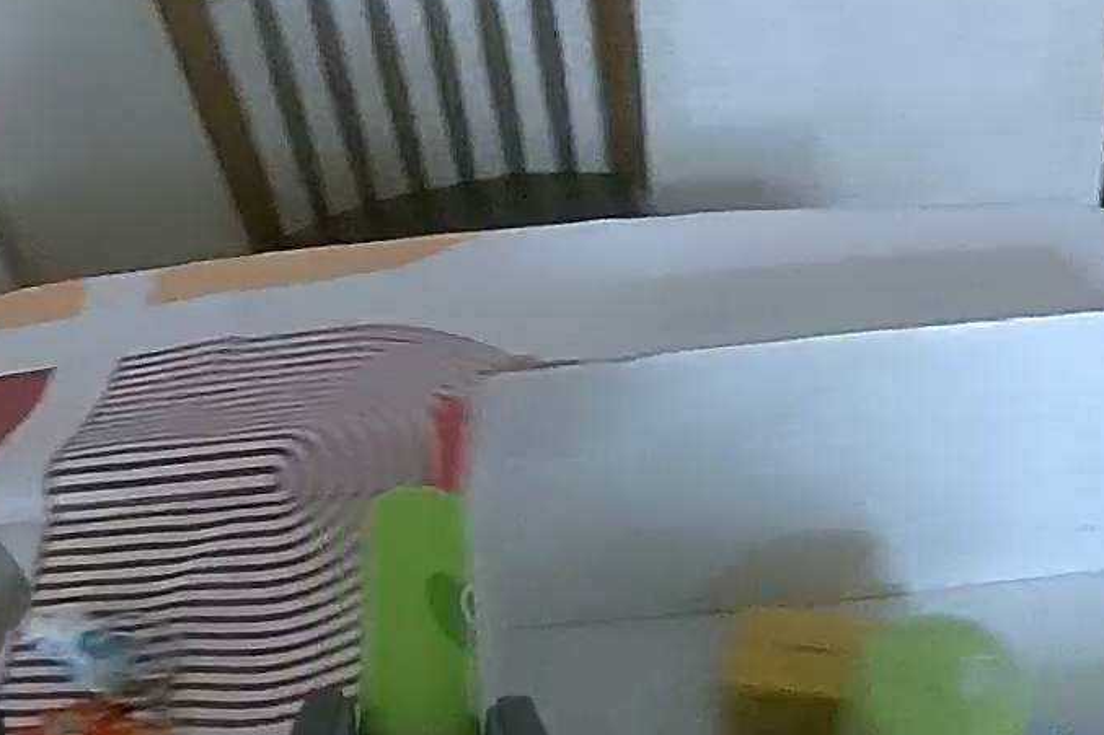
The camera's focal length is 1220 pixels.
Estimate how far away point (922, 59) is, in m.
1.157
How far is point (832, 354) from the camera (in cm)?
32.5
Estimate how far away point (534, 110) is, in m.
1.225
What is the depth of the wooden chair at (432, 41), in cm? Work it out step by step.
Physical size ≈ 44.8 cm
Opposite edges: (176, 67), (637, 21)
Size in the image = √((637 − 176)² + (67 − 21)²) = 463 px
Depth = focal length × physical size / size in the image = 1220 × 44.8 / 463 = 118.0 cm
